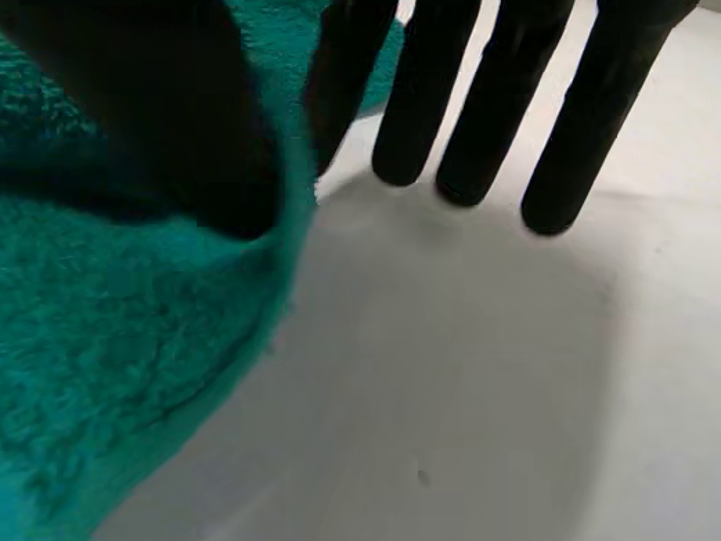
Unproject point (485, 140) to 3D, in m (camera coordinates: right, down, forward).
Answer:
(0.032, -0.034, 0.139)

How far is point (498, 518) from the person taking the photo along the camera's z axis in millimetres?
101

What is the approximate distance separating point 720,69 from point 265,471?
40.1cm

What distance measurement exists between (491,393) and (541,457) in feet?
0.055

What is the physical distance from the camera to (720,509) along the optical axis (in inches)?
4.23

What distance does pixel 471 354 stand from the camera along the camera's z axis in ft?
0.429

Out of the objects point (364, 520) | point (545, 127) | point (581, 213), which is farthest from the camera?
point (545, 127)

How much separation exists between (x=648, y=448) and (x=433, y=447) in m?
0.047

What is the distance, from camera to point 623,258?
169mm

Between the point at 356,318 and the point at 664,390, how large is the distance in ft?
0.248

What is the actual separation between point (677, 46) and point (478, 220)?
1.072 ft

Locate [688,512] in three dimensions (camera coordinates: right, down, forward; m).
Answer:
(0.064, 0.047, 0.106)

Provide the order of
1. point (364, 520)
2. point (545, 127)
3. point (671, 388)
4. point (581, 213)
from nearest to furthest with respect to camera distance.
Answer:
point (364, 520), point (671, 388), point (581, 213), point (545, 127)

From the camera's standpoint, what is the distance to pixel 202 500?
98 mm

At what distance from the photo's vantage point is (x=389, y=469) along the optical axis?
10.5cm

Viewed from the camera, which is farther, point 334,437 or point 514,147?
point 514,147

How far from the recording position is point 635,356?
13.7cm

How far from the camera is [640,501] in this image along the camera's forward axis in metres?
0.107

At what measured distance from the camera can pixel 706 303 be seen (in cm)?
15.8

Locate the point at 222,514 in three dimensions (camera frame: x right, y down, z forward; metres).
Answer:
(-0.024, 0.042, 0.096)

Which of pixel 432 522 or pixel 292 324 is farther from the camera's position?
pixel 292 324

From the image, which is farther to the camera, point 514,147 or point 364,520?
point 514,147

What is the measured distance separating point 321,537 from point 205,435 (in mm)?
30
